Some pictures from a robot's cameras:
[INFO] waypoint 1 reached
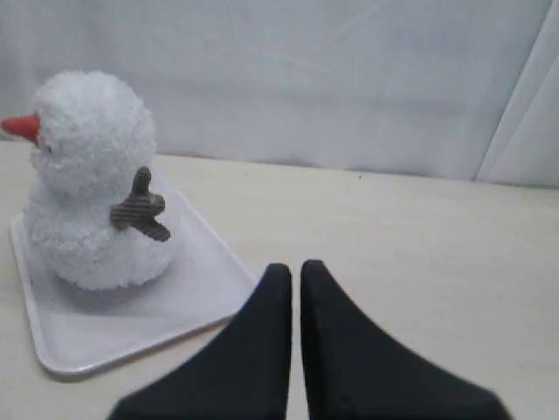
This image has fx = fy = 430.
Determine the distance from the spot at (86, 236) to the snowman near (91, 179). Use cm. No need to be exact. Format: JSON {"result_cm": 5}
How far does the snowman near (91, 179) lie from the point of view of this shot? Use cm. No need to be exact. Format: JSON {"result_cm": 34}
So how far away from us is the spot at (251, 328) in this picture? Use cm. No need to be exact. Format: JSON {"result_cm": 8}
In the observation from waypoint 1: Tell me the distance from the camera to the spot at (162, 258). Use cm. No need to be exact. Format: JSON {"result_cm": 41}
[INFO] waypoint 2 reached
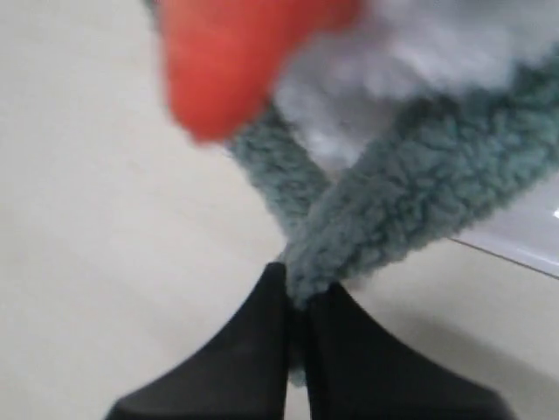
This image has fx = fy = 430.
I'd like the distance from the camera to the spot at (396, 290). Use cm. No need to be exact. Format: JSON {"result_cm": 19}
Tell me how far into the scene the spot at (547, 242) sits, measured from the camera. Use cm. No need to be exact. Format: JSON {"result_cm": 16}
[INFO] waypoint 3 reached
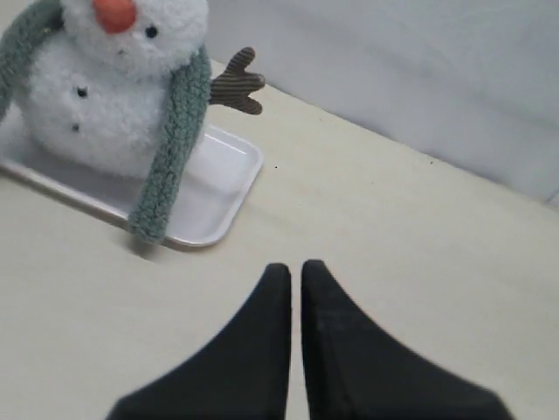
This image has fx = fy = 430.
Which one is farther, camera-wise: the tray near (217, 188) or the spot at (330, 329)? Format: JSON {"result": "tray near (217, 188)"}
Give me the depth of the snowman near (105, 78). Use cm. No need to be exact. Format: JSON {"result_cm": 31}
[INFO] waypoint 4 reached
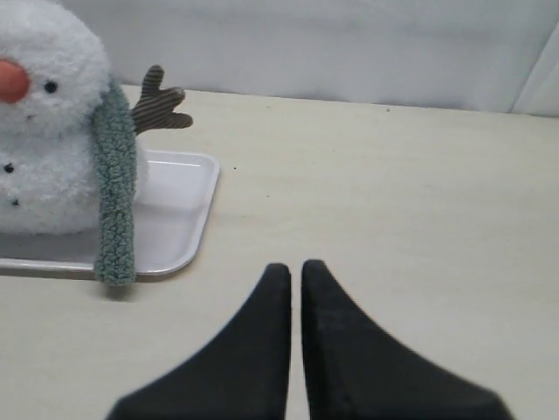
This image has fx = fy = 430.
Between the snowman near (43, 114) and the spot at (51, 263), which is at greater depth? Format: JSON {"result": "spot at (51, 263)"}
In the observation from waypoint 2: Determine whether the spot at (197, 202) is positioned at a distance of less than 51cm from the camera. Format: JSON {"result": true}
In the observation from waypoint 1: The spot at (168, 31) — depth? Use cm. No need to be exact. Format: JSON {"result_cm": 65}
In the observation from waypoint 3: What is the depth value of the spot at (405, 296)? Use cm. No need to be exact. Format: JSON {"result_cm": 41}
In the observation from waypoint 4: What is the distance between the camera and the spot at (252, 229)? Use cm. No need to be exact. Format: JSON {"result_cm": 42}
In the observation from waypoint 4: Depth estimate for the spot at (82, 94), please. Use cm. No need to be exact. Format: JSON {"result_cm": 31}
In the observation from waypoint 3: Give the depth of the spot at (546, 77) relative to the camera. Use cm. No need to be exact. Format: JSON {"result_cm": 61}
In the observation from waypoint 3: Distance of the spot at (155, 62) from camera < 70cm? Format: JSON {"result": true}
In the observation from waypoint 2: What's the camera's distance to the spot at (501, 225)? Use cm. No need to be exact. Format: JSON {"result_cm": 17}
